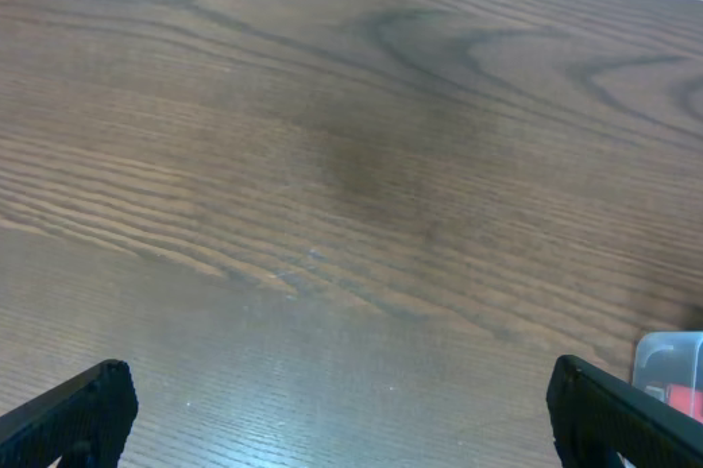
Q: The container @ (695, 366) within 29 in of the fingers' ends? (Y/N)
A: Y
